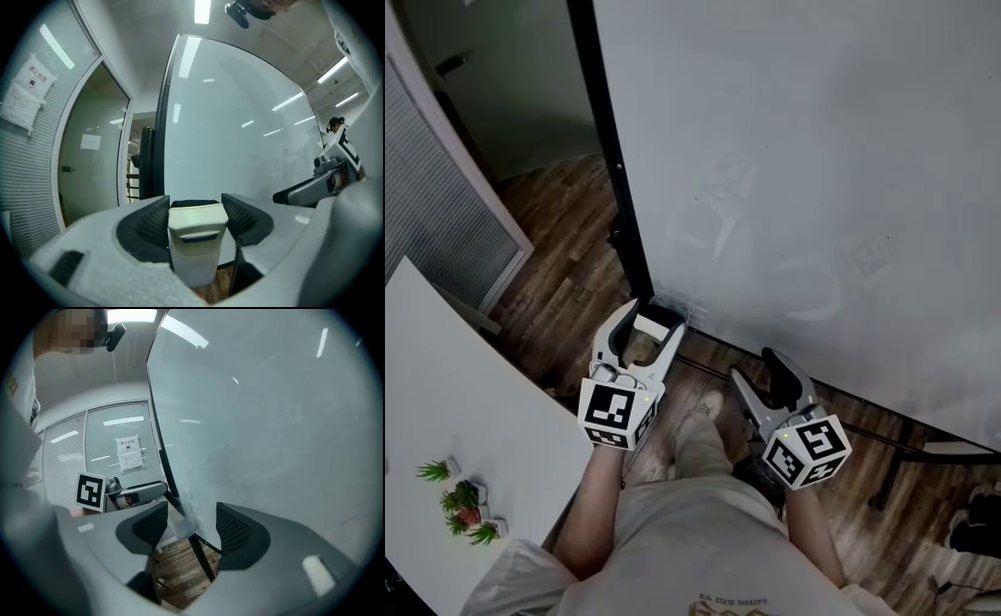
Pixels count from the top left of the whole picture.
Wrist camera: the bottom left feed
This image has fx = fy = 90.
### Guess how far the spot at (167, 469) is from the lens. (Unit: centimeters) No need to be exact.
Around 31 centimeters

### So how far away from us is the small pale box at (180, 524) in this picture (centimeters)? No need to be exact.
Around 20 centimeters

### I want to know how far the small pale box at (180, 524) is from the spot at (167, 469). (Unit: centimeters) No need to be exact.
Around 18 centimeters

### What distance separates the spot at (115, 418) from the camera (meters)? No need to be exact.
Around 1.06 meters

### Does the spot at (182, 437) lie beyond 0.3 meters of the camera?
No

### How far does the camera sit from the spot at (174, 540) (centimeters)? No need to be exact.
Around 110 centimeters

